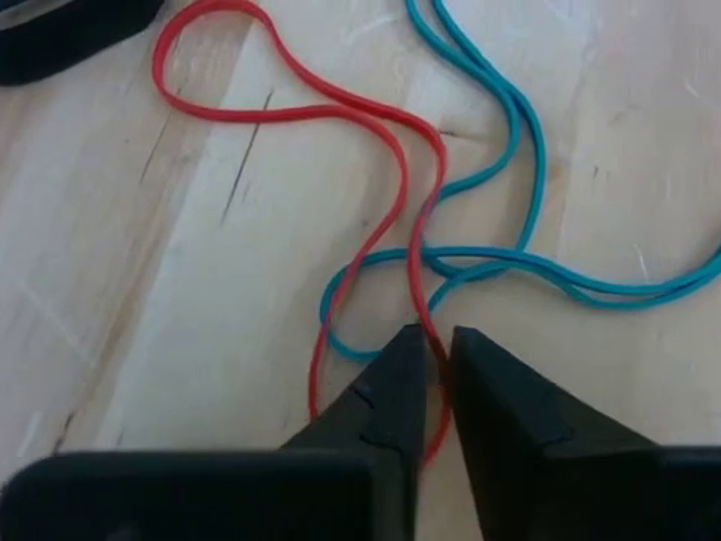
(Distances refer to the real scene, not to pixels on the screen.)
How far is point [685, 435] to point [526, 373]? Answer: roughly 47 mm
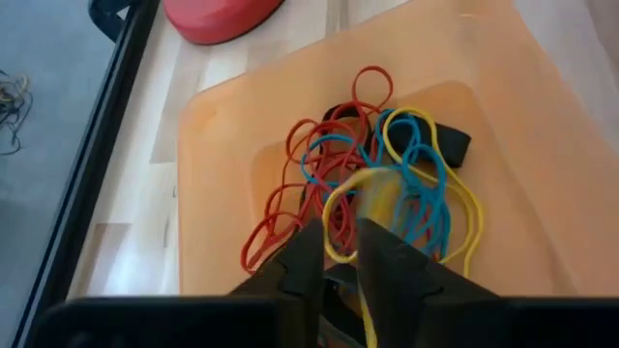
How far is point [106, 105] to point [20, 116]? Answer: roughly 2465 mm
